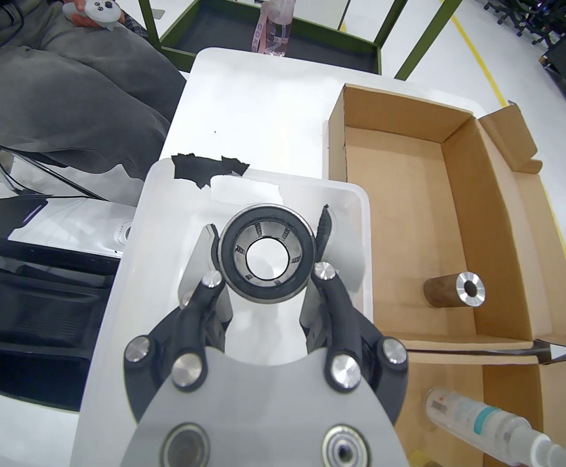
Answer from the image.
Input: Could you tell me whether the metal sleeve @ (x=455, y=289) would fit into a gap 5 cm wide?
[1] Yes
[2] No
Output: 1
Input: In the actual world, the cardboard box @ (x=397, y=185) is how far from the labelled bottle @ (x=477, y=420)?
[1] 50 cm
[2] 157 cm
[3] 28 cm
[4] 88 cm
Output: 3
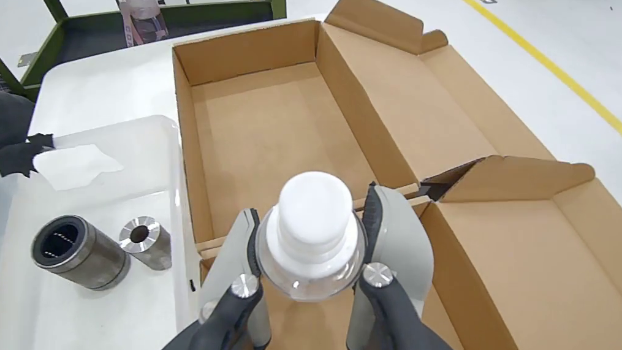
Input: Could you tell me whether the dark linear bearing @ (x=79, y=253) would fit into a gap 10 cm wide?
[1] No
[2] Yes
Output: 2
Input: In the actual world, the small steel bushing @ (x=146, y=243) is how far from the dark linear bearing @ (x=79, y=253)?
[1] 5 cm
[2] 11 cm
Output: 1
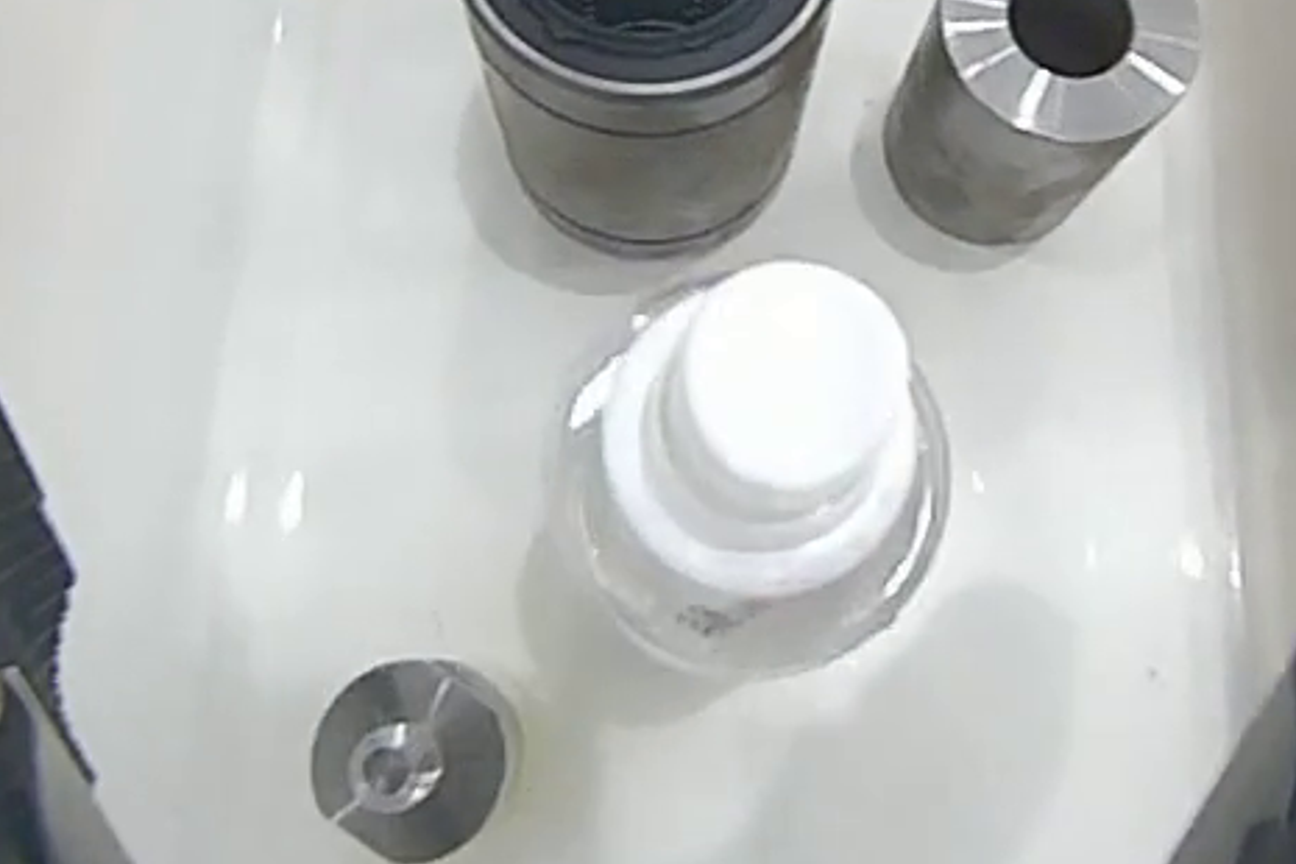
Input: Could you tell me whether the small metal stud @ (x=419, y=762) would fit into a gap 1 cm wide?
[1] Yes
[2] No
Output: 2
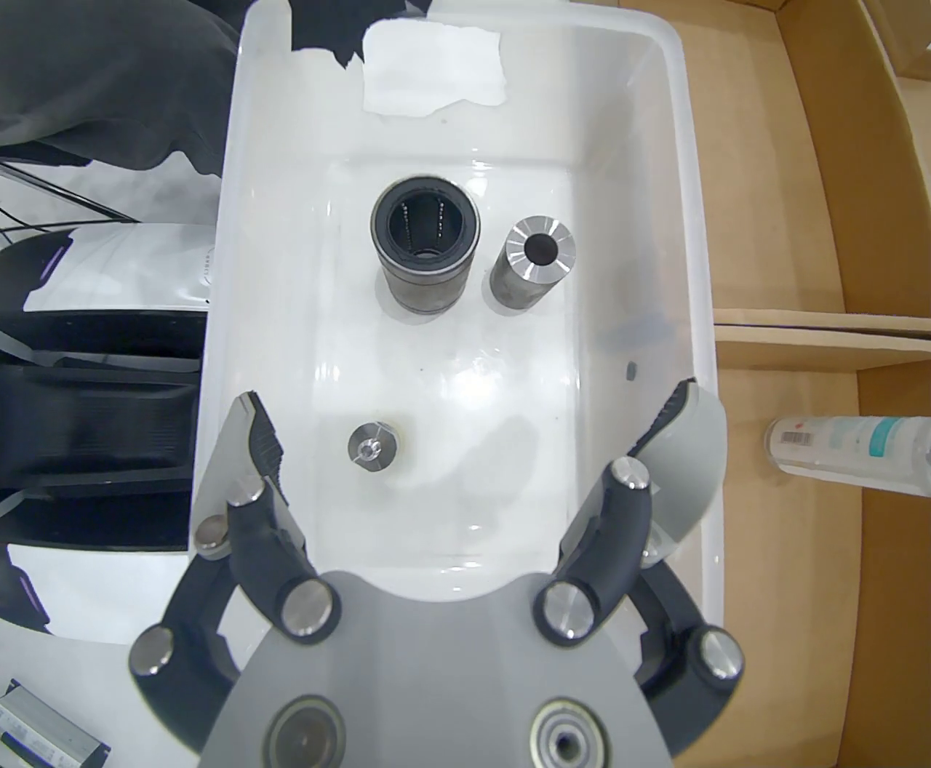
Input: Could you tell me whether the small silver stud @ (x=373, y=446) would fit into a gap 1 cm wide?
[1] Yes
[2] No
Output: 2
